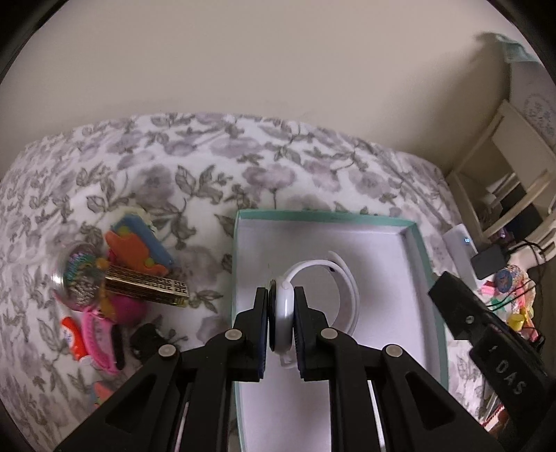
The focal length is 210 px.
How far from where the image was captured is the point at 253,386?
0.519ft

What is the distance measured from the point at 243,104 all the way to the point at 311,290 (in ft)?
1.111

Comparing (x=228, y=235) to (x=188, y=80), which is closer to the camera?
(x=228, y=235)

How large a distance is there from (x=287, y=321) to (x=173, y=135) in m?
0.342

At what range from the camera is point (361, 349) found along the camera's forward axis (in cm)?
6.7

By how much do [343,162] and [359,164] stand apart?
0.104ft

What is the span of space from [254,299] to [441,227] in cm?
33.6

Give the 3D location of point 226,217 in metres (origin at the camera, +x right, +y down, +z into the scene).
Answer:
(-0.058, -0.025, 0.238)

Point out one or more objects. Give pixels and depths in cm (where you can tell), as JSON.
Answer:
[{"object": "white smartwatch", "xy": [283, 313], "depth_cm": 9.1}, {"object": "white strap", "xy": [344, 289], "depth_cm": 12.0}, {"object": "shallow teal-rimmed box", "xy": [422, 250], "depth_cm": 23.0}, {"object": "charger", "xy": [488, 262]}, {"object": "floral bedspread", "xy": [209, 163], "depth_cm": 27.2}, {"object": "gold patterned box", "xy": [146, 285], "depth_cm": 15.5}]

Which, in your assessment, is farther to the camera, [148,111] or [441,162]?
[441,162]

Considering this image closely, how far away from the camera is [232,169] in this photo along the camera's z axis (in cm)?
27.3

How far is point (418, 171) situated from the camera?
0.362 meters

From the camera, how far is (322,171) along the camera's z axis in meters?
0.299

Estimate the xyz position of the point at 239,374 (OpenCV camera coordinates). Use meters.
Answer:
(-0.013, 0.046, 0.061)

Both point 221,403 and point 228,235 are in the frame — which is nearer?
point 221,403

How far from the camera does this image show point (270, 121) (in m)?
0.344

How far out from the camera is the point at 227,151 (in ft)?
0.945

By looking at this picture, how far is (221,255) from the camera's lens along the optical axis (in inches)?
8.52
